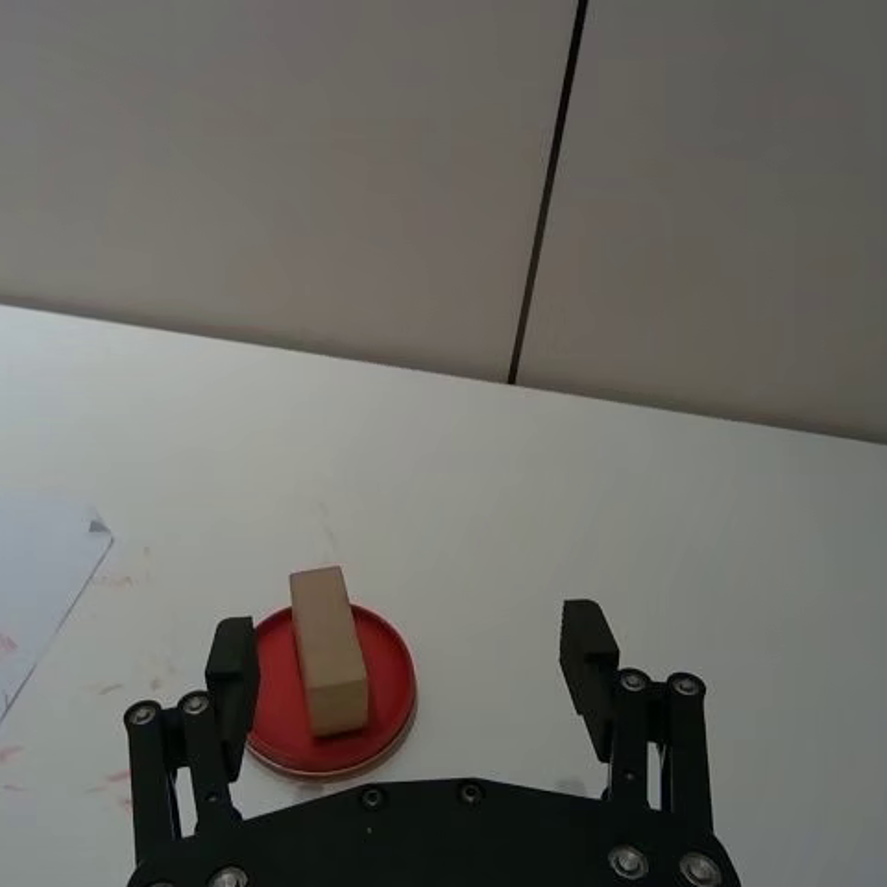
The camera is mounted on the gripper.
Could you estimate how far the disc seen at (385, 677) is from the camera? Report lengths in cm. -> 26.1 cm
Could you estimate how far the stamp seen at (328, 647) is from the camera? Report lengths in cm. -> 22.8 cm
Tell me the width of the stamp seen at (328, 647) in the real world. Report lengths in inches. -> 0.7 in
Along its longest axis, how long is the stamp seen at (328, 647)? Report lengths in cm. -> 5.3 cm
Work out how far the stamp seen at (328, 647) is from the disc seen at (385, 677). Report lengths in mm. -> 42 mm
